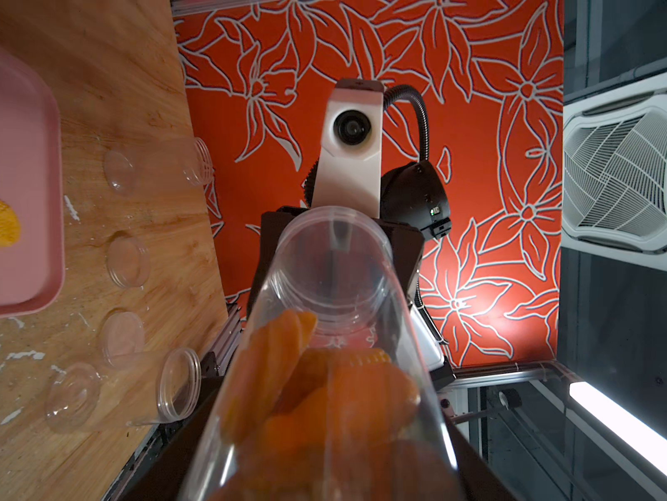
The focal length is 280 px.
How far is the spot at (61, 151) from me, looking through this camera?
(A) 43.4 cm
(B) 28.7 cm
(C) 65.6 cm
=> B
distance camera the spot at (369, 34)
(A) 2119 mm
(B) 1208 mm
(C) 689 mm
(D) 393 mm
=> C
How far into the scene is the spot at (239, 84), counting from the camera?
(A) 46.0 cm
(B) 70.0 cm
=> B
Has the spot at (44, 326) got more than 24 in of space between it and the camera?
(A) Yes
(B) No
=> B
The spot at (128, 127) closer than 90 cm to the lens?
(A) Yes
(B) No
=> A
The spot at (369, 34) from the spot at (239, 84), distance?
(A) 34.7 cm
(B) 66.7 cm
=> A
